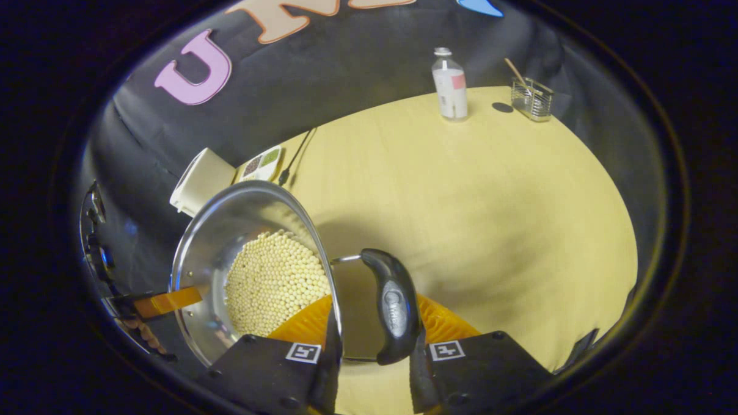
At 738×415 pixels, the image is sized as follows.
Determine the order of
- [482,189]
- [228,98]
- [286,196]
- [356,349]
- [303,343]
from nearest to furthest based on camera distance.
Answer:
[303,343]
[286,196]
[356,349]
[482,189]
[228,98]

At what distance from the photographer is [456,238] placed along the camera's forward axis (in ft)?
0.790

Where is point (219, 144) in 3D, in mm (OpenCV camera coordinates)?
(-462, -225, 446)

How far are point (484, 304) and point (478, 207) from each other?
6.03 inches

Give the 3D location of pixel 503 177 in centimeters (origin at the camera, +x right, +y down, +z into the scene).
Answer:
(21.7, -5.6, 26.0)

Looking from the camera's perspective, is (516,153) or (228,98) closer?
(516,153)

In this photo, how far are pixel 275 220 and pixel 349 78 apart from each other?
16.89 inches

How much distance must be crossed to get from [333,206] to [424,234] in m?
0.167

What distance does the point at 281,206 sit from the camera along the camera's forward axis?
6.72 inches

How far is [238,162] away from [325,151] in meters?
0.354

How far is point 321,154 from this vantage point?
17.02 inches

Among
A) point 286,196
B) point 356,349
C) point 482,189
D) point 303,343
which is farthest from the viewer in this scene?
point 482,189

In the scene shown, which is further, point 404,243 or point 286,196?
point 404,243

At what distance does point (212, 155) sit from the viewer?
1.491ft

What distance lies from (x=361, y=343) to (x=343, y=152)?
1.316 feet

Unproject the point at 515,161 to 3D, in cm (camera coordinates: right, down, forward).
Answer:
(25.6, -9.5, 26.5)

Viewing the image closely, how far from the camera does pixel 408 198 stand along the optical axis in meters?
0.299

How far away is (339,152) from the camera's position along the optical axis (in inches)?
16.28

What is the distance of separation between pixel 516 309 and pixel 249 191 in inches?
13.67

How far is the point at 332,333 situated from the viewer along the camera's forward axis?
8.2 centimetres

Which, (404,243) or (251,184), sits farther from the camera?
(404,243)

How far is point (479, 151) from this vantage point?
0.299 metres

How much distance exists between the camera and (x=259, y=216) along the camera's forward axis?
0.662 ft
